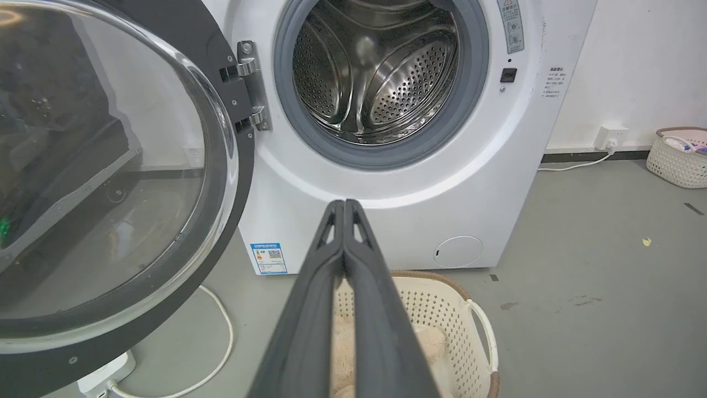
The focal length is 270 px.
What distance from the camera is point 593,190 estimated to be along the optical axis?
3.071 ft

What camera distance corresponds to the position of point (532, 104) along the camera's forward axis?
16.96 inches

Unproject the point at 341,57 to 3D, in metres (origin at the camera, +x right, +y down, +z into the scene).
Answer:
(-0.025, -0.374, 0.739)

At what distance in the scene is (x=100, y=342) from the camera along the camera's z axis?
0.295 metres

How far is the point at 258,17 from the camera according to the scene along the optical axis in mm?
382

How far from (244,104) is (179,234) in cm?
20.4

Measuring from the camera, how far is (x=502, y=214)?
0.568 meters

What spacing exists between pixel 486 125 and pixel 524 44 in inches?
5.21

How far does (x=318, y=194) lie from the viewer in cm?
54.1

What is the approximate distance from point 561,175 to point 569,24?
849 mm

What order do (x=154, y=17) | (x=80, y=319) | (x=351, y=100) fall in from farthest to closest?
(x=351, y=100) → (x=154, y=17) → (x=80, y=319)

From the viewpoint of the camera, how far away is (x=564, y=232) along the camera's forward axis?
78.6cm

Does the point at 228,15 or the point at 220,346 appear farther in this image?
the point at 220,346

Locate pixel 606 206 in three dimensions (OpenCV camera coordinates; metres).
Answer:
(0.858, 0.044, 0.867)

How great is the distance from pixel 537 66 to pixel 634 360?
0.607m

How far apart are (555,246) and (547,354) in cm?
33.7

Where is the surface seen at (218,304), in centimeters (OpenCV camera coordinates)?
(-31.9, 27.0, 64.6)

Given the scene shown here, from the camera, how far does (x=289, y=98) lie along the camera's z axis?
0.447 m

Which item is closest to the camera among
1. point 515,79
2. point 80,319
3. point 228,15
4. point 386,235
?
point 80,319

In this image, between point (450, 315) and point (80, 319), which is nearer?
point (80, 319)

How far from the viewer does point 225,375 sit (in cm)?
52.0

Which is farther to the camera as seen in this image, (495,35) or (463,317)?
(463,317)

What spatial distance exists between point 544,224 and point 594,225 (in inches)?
5.89
